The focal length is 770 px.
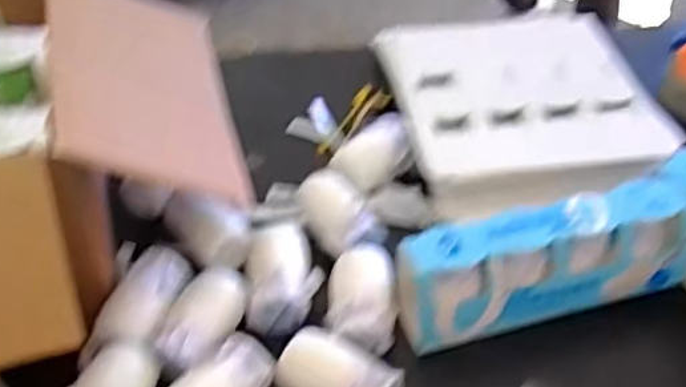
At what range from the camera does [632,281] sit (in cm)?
69.3

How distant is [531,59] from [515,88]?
0.058 m

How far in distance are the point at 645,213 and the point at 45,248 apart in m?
0.485

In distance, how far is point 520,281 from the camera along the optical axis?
667mm

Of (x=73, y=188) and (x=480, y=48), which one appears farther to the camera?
(x=480, y=48)

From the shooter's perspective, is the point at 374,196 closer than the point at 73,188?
No

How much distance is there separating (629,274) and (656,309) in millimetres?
187

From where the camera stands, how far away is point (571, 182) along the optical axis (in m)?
0.732

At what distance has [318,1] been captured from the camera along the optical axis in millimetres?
2578

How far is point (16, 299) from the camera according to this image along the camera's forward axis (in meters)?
0.547

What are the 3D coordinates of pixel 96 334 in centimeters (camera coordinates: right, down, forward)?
(-20.8, 12.0, 66.5)

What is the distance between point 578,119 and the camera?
856 millimetres

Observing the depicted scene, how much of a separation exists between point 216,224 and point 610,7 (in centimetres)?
145.9

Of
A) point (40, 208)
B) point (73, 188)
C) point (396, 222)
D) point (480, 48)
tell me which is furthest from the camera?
point (480, 48)

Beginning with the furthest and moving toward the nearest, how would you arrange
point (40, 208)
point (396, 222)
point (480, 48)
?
point (480, 48)
point (396, 222)
point (40, 208)

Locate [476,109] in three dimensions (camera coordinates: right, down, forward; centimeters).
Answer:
(15.1, -9.4, 86.7)

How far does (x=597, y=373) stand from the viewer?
0.862 metres

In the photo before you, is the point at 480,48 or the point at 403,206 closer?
the point at 403,206

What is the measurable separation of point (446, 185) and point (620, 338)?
0.932ft

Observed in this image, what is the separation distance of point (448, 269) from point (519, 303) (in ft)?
0.276

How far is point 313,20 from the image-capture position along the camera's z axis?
259.1 cm

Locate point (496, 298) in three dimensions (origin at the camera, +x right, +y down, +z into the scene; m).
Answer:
(0.136, 0.093, 0.669)

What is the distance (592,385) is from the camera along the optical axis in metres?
0.863
